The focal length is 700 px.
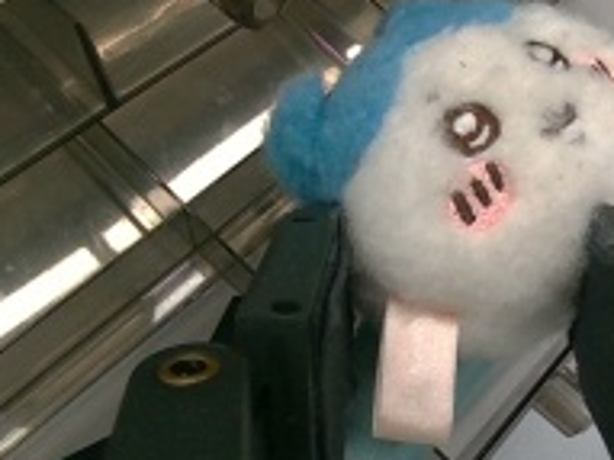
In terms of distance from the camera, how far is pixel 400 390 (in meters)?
0.080

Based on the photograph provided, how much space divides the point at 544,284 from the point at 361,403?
0.096ft

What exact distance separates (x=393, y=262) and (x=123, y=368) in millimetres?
106

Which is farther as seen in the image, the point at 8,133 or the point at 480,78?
the point at 8,133

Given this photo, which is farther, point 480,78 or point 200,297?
point 200,297

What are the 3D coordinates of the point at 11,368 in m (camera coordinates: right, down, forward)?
(-0.066, 0.032, 0.170)

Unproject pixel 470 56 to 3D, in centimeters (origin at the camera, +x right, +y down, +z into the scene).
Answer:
(2.1, -2.2, 8.7)

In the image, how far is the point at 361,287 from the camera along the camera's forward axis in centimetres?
8.8

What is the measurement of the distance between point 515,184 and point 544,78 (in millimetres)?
16

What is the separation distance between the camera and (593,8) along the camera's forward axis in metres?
0.216

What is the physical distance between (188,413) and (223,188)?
12.9cm

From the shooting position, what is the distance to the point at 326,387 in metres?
0.077

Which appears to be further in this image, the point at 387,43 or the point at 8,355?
the point at 8,355

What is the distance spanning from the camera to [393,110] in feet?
0.278

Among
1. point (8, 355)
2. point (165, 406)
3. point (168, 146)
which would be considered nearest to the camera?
point (165, 406)

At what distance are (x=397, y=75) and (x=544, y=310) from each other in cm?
3.5

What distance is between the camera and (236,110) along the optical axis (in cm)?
20.2

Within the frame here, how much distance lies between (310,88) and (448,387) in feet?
0.142

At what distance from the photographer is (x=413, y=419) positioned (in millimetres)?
79

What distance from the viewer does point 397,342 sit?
0.081 meters

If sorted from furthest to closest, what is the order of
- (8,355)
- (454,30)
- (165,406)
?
(8,355) → (454,30) → (165,406)

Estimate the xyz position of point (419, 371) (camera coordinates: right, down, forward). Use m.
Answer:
(0.013, 0.016, 0.080)

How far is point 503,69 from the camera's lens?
8.6 centimetres
